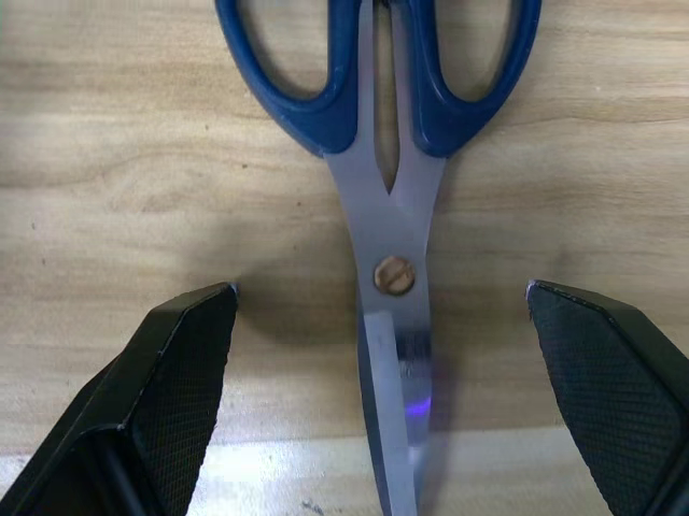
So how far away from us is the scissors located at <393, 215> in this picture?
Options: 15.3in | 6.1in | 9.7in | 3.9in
3.9in
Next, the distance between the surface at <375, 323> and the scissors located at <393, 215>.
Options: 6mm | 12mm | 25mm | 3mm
25mm
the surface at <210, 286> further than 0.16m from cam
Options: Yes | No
No
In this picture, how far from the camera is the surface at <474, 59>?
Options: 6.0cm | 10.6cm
10.6cm
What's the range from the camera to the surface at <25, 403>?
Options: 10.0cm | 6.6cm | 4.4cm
10.0cm
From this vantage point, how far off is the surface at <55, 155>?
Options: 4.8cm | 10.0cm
10.0cm
